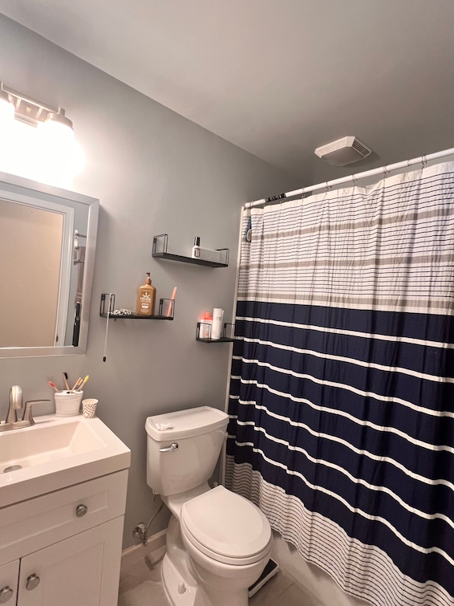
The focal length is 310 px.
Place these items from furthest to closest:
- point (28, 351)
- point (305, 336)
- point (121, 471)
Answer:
point (305, 336)
point (28, 351)
point (121, 471)

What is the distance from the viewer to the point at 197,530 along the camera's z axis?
4.39 feet

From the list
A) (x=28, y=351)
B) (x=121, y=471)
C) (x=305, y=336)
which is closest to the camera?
(x=121, y=471)

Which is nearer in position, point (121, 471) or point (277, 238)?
point (121, 471)

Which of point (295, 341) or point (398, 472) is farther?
point (295, 341)

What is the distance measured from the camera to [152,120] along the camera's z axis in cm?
167

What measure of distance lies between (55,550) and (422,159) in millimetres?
1982

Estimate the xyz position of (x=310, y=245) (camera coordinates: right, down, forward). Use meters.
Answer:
(0.46, -0.32, 1.70)

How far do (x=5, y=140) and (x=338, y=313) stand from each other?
165 centimetres

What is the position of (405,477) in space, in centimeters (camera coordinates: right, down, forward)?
(72, 70, 124)

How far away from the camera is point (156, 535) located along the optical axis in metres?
1.79

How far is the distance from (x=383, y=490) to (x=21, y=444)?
1509mm

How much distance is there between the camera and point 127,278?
162 cm

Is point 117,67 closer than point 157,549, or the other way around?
point 117,67

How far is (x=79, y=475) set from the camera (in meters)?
1.02

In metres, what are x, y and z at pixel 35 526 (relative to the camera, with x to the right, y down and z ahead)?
(-0.59, 0.69, 0.97)

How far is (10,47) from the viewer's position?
1271 mm

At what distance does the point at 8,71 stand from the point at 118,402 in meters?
1.53

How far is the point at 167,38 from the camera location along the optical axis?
1276mm

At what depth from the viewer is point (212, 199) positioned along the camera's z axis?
6.37ft

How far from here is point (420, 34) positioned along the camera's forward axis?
1.13 meters

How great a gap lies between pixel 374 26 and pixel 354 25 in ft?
0.23

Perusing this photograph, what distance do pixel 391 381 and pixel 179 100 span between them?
5.67 ft
